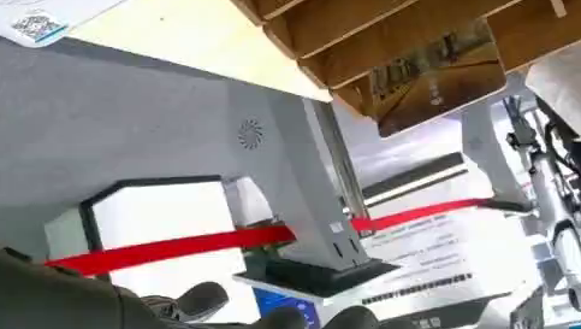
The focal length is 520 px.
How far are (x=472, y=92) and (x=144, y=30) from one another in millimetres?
256

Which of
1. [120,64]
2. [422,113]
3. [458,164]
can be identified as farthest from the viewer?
[458,164]

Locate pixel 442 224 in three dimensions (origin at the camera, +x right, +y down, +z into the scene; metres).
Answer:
(2.052, 0.820, 7.044)

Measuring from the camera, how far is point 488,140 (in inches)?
136.00

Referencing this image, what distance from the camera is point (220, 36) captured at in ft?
1.383

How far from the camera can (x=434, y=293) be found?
7153 mm

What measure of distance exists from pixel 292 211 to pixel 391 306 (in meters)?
6.427

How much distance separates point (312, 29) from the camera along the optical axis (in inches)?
8.96

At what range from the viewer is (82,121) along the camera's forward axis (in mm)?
2327

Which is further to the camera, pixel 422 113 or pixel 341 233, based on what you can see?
pixel 341 233

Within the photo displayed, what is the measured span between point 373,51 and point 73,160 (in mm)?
2820

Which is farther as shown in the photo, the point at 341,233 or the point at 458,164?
the point at 458,164

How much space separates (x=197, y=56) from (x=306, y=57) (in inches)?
9.23

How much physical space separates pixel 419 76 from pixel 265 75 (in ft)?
1.034

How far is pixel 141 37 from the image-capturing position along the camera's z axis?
1.272ft

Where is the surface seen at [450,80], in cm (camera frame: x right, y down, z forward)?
(6.6, -3.4, 21.5)

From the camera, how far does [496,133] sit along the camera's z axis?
11.298 feet

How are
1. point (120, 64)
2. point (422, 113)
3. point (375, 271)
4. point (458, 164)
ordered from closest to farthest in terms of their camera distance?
point (422, 113) < point (375, 271) < point (120, 64) < point (458, 164)

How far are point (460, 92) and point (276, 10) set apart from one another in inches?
3.15

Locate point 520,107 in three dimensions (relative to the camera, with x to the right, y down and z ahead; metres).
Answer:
(0.877, -0.215, 2.000)

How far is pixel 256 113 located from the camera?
1572mm

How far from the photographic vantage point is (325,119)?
2.129 m
